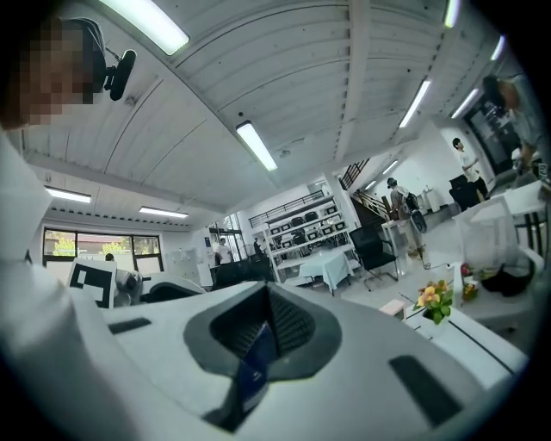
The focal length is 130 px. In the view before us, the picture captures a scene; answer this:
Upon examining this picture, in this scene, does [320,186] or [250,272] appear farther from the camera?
[320,186]

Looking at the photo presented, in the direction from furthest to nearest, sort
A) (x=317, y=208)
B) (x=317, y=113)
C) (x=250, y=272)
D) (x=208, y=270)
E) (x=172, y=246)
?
(x=208, y=270), (x=172, y=246), (x=317, y=208), (x=317, y=113), (x=250, y=272)

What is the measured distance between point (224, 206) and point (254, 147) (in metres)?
2.719

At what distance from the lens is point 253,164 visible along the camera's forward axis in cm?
254.6

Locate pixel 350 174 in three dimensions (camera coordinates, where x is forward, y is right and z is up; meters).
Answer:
(4.301, 3.138, 1.757)

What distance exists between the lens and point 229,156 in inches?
83.30

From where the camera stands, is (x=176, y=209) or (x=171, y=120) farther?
(x=176, y=209)

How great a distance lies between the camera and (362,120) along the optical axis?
1872 mm

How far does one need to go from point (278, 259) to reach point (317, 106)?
355.7 centimetres

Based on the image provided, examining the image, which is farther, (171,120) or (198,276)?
(198,276)

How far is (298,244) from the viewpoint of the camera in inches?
121.05

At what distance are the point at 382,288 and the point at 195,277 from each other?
188.12 inches

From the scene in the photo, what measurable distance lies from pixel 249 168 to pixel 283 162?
79.5cm

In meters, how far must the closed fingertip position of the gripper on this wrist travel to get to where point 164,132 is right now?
2.094

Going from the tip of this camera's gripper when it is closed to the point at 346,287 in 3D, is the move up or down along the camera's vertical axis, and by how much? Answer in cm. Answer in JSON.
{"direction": "down", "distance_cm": 116.5}

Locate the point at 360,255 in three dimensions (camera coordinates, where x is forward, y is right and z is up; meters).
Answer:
(1.744, 1.435, -0.540)

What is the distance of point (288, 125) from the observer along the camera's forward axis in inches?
71.78

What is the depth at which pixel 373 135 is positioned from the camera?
2.379 meters

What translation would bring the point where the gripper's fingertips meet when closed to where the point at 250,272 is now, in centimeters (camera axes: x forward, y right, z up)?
(91.4, -14.0, -37.3)

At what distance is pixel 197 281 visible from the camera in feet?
12.346

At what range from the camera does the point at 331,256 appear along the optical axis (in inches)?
87.28

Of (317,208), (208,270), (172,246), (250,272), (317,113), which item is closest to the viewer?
(250,272)

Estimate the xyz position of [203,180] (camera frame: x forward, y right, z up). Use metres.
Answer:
(2.484, -1.336, 0.837)

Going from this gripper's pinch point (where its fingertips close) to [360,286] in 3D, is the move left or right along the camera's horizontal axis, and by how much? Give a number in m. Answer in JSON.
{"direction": "right", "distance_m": 1.600}

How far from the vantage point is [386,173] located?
3669 millimetres

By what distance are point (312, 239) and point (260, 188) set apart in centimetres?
198.7

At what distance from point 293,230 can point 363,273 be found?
1808 millimetres
